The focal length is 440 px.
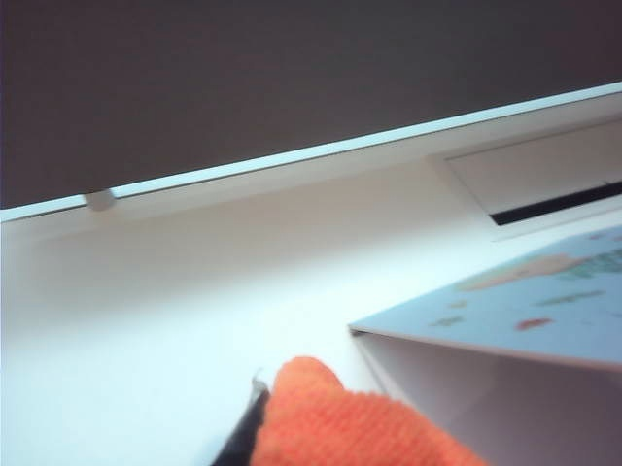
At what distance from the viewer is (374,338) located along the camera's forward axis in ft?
0.980

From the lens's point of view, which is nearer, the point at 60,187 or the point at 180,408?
the point at 180,408

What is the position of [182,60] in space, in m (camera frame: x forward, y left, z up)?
(0.322, 0.100, 0.126)

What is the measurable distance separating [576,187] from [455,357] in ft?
0.725

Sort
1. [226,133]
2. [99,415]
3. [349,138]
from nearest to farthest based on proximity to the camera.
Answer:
[99,415], [226,133], [349,138]

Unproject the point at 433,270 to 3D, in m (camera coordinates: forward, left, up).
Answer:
(0.342, -0.089, -0.028)

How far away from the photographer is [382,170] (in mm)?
426

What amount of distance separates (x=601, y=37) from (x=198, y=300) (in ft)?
1.461

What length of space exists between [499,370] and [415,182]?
7.52 inches

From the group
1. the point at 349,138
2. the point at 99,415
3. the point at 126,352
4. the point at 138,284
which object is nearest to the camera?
the point at 99,415

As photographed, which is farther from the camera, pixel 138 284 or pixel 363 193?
pixel 363 193

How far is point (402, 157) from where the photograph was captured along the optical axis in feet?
1.438

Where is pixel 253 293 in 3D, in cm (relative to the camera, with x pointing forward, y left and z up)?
(33.2, 5.0, -4.5)

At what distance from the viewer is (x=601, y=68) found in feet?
1.504

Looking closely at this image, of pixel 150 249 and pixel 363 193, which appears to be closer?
pixel 150 249

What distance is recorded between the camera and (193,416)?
10.69 inches

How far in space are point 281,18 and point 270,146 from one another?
113 mm

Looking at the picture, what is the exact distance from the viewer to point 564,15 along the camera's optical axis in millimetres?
395

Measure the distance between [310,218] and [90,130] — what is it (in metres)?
0.185

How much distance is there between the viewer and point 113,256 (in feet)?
1.185

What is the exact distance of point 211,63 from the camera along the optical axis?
0.331 metres

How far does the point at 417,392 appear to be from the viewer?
27.0 centimetres

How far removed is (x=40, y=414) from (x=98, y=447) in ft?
0.158
